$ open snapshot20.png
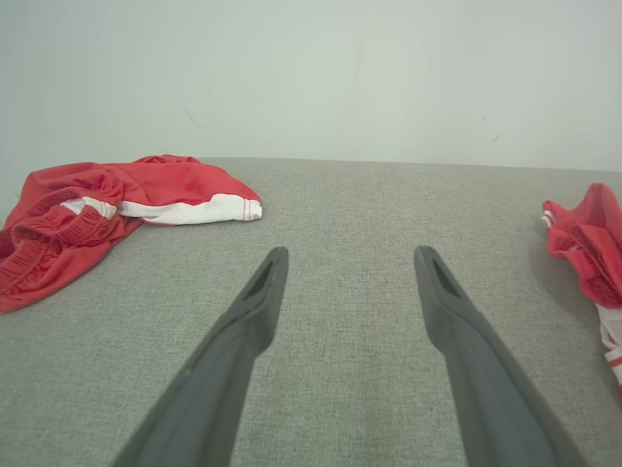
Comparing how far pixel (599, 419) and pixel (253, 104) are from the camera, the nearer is pixel (599, 419).
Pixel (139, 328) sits 0.218 m from the camera.
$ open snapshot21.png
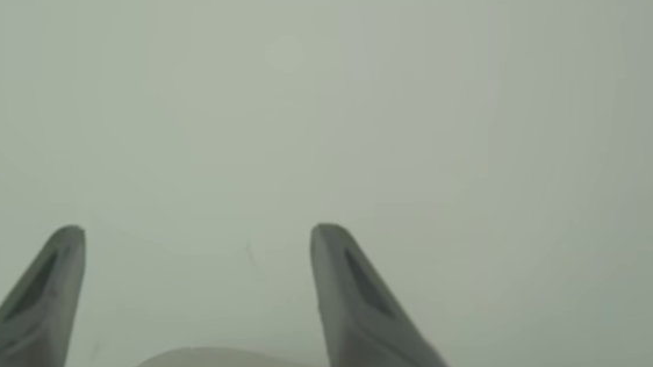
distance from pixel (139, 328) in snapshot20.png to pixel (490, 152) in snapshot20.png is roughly 0.633 m
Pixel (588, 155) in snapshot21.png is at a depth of 0.507 m.
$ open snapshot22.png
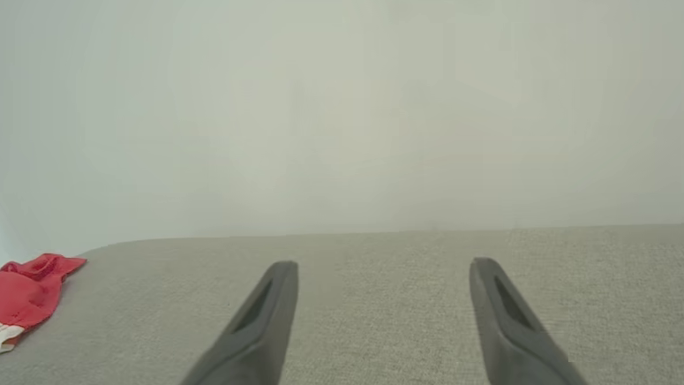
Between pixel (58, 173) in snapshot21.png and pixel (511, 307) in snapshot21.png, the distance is 0.486 m.
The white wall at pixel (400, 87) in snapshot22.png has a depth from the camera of 0.503 m.
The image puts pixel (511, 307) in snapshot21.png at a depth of 0.538 m.
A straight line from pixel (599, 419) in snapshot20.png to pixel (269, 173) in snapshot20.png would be 0.388 m long.
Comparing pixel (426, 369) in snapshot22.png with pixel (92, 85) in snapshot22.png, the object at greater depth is pixel (92, 85) in snapshot22.png.
